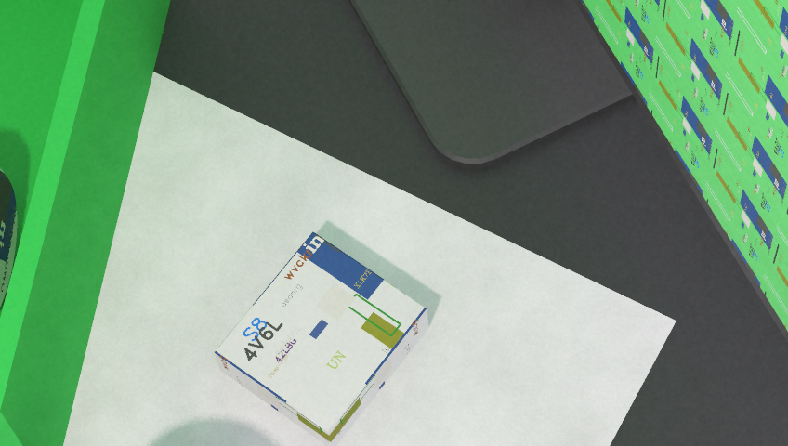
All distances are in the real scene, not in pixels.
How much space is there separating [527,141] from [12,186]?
10.90 inches

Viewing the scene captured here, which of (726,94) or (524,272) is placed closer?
(726,94)

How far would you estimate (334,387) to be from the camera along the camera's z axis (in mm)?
1065

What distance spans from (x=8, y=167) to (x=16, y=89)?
4.8 cm

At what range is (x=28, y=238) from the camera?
1007mm

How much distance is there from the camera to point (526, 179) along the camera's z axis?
1139 millimetres

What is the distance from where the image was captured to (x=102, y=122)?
1085mm

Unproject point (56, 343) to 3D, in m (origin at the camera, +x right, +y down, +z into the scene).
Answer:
(-0.166, 0.059, 1.051)

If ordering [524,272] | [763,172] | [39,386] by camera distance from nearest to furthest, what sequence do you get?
[763,172] → [39,386] → [524,272]

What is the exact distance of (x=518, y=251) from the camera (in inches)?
44.15

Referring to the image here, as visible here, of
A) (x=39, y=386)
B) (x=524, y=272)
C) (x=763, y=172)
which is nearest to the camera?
(x=763, y=172)

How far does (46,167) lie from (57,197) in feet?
0.05

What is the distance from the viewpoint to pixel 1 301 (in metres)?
1.11

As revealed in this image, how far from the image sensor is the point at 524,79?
1153mm

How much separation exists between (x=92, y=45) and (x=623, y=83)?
0.949 feet

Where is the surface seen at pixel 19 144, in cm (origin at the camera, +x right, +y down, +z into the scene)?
(-20.3, -4.3, 116.0)

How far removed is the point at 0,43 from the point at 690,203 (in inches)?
15.34

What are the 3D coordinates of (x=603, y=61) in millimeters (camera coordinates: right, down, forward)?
(113, -87, 1155)

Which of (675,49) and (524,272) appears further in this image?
(524,272)

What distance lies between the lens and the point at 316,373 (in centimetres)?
106.9

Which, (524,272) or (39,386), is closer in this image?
(39,386)

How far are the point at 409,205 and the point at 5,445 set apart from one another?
253 millimetres

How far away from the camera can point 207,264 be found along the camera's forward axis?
3.700 feet
